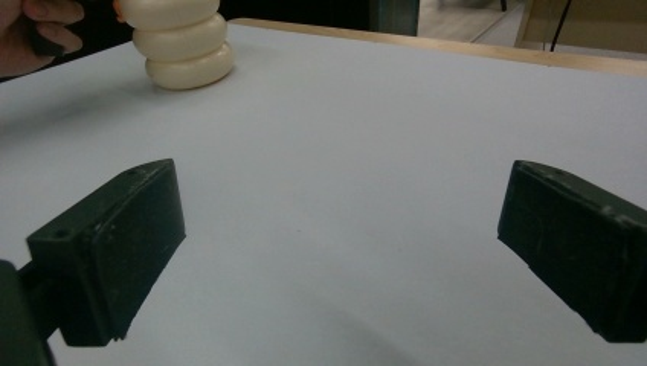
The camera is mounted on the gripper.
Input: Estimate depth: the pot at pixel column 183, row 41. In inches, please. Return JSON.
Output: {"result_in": 13.4}
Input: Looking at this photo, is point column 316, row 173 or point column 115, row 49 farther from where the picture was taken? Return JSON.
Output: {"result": "point column 115, row 49"}
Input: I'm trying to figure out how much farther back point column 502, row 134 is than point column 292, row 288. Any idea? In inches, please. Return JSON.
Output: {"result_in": 3.2}
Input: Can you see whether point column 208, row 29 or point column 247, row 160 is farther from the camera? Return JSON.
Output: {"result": "point column 208, row 29"}
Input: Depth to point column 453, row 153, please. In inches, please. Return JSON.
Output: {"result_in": 9.4}
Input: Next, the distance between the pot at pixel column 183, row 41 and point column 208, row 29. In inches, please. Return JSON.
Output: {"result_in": 1.2}
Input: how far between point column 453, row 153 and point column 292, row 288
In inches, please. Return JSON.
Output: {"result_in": 5.9}
